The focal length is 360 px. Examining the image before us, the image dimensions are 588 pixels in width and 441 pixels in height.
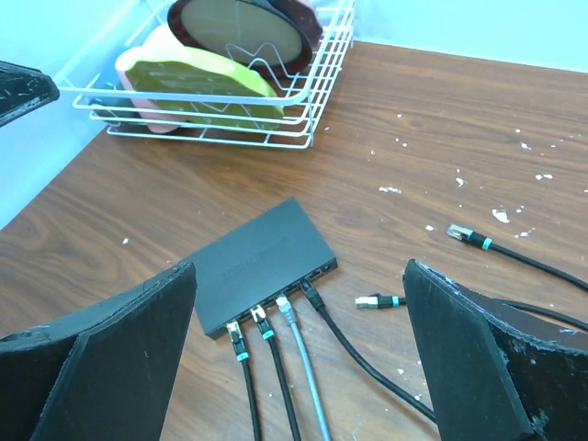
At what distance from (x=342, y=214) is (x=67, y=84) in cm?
50.7

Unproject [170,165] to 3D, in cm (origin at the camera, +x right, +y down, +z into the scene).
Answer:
(-20.0, -9.2, 55.0)

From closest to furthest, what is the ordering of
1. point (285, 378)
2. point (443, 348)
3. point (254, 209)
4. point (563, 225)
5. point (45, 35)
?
point (443, 348)
point (285, 378)
point (563, 225)
point (254, 209)
point (45, 35)

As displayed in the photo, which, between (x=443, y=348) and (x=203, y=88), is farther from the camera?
(x=203, y=88)

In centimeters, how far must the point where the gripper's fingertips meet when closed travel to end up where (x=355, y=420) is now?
24.0

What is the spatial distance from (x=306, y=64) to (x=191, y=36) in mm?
170

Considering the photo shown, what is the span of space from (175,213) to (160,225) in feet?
0.083

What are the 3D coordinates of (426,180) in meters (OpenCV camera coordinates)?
(0.154, -0.056, 0.442)

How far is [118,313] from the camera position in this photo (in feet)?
0.293

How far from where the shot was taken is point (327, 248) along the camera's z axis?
0.393 meters

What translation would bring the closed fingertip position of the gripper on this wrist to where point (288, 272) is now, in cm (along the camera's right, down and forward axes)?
(-1.2, 3.2, 23.8)

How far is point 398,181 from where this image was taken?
17.70 inches

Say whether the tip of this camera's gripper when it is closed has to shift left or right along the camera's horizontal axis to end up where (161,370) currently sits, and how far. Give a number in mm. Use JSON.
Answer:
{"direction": "left", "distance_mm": 43}

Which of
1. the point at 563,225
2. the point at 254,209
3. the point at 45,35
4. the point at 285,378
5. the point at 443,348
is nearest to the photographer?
the point at 443,348

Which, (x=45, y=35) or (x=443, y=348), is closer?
(x=443, y=348)

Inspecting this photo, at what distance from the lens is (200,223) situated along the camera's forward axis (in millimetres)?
479

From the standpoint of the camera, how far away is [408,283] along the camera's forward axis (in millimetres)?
144

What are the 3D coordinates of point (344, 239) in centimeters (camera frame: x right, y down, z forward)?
(5.0, 1.5, 42.2)

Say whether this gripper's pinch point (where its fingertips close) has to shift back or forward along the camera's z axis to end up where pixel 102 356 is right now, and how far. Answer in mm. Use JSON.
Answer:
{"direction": "back", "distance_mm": 69}

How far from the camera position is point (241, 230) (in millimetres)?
429

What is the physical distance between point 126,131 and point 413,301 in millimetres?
613

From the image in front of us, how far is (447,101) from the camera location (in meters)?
0.503

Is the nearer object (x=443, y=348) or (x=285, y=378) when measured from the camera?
(x=443, y=348)

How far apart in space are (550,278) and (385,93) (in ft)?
1.094

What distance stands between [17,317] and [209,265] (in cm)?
27.5

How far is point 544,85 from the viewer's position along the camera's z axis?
0.482m

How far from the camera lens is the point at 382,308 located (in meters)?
0.371
